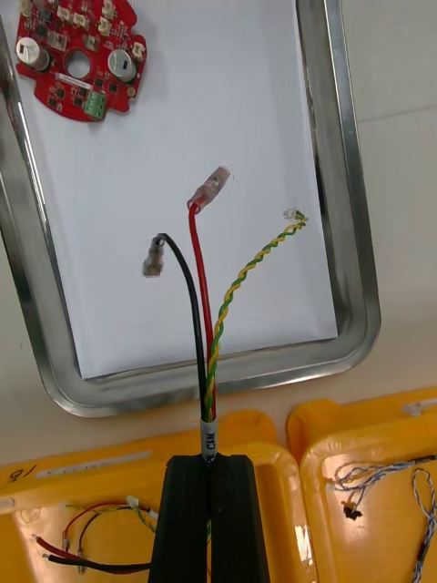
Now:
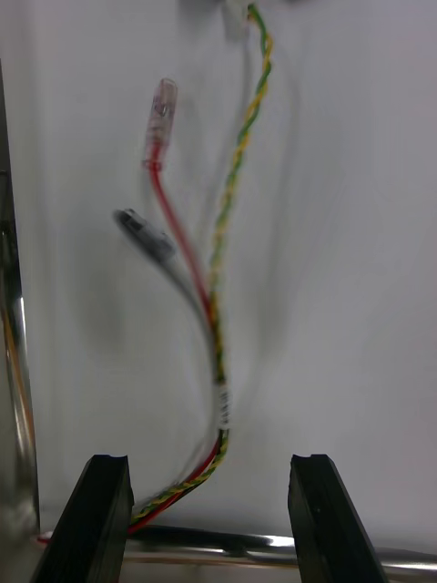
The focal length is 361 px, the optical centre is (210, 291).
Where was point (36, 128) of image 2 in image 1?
[50, 179]
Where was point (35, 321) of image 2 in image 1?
[61, 258]
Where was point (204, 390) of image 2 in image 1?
[140, 273]
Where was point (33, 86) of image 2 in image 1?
[46, 166]
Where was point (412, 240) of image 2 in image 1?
[199, 179]
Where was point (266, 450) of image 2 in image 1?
[180, 299]
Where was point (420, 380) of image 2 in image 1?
[234, 240]
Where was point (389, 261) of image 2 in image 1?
[194, 191]
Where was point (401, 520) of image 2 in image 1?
[268, 326]
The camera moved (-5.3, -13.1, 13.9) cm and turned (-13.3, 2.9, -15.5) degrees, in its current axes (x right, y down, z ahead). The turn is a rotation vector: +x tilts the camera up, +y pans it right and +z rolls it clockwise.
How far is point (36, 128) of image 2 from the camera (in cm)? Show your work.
Same point in image 1: (50, 179)
Lens distortion: small
Without the rotation = (50, 179) rotated by (13.3, -2.9, 15.5) degrees = (60, 25)
Shift in y = 25 - 128 = -103 px
Pixels from centre = 25 - 291 = -266 px
Depth = (focal length × move down - pixels from centre × move ahead) / shift = (361 × (-13.1) - (-266) × 13.9) / (-103) = (-4729.1 - (-3697.4)) / (-103) = -1031.7 / (-103) = 10.0 cm
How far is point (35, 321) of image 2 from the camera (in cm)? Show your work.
Same point in image 1: (61, 258)
Lens distortion: small
Without the rotation = (61, 258) rotated by (13.3, -2.9, 15.5) degrees = (56, 123)
Shift in y = 123 - 321 = -198 px
Pixels from centre = 123 - 291 = -168 px
Depth = (focal length × move down - pixels from centre × move ahead) / shift = (361 × (-13.1) - (-168) × 13.9) / (-198) = (-4729.1 - (-2335.2)) / (-198) = -2393.9 / (-198) = 12.1 cm
